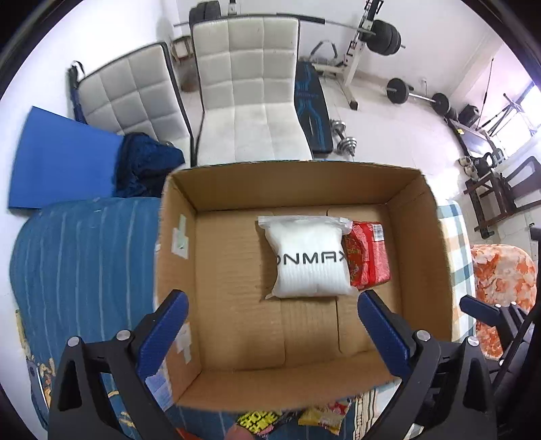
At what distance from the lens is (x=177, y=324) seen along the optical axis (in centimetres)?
9.1

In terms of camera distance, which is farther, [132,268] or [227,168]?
[132,268]

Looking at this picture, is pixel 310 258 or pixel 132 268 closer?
pixel 310 258

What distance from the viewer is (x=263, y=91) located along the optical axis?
73.0 centimetres

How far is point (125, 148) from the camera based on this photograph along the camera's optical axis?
1.877ft

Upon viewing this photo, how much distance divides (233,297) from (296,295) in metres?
0.09

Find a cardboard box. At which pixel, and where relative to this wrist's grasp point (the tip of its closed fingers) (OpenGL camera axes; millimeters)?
(419, 237), offset (214, 24, -115)

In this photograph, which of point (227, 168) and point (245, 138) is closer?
point (227, 168)

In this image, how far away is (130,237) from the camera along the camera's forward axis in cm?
28.7

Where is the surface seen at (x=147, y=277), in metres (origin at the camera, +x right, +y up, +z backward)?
(-0.193, -0.074, -0.273)

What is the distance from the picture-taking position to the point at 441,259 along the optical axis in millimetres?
201

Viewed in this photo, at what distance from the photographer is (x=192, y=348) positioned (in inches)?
8.67

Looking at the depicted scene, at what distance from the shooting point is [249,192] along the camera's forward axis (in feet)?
0.86

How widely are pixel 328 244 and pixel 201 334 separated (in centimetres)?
21.1

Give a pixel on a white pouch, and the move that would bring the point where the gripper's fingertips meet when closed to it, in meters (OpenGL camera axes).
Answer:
(309, 257), offset (0.044, 0.002, -0.107)

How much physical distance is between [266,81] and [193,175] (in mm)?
722

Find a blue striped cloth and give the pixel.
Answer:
(78, 264)

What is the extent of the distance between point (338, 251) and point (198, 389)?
0.23 m

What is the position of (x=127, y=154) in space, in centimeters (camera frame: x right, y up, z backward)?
(-51.5, 26.7, -57.4)

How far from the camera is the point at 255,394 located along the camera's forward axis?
0.17 meters

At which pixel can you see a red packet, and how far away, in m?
(370,256), 0.262 m
